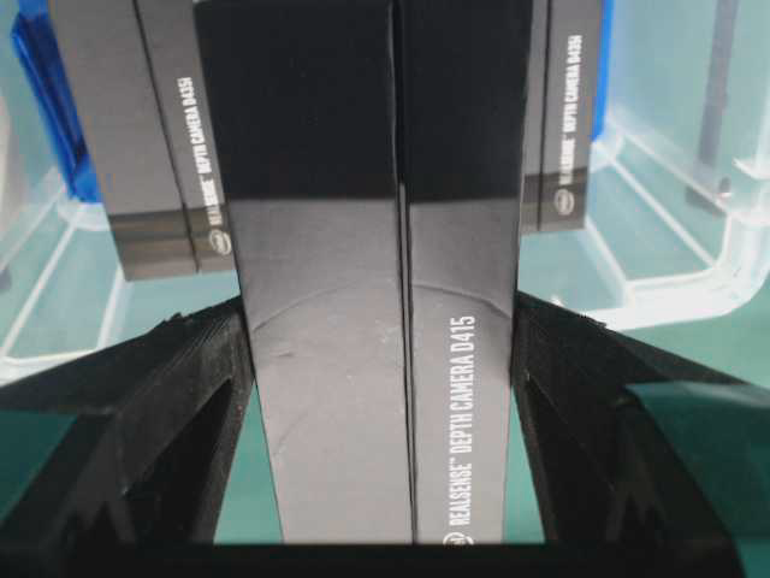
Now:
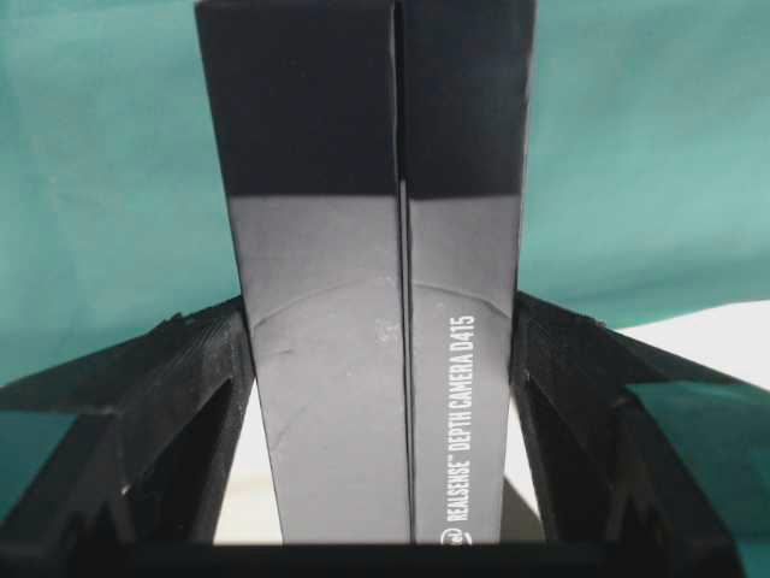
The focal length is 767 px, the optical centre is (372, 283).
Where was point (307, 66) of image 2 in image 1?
moved
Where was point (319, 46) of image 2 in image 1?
moved
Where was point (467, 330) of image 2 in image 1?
moved
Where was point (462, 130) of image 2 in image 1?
moved
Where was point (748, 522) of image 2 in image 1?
on the gripper
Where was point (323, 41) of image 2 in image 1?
moved
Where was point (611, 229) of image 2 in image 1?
hidden
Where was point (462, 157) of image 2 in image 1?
moved
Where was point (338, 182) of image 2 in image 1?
moved
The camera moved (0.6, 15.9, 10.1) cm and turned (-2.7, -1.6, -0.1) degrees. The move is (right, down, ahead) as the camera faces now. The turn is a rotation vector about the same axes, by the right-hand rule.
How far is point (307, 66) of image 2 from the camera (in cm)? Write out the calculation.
In image 1: it moved, so can't triangulate
Depth by eye ≈ 13.5 cm
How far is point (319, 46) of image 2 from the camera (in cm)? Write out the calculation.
In image 1: it moved, so can't triangulate
Depth by eye ≈ 13.4 cm
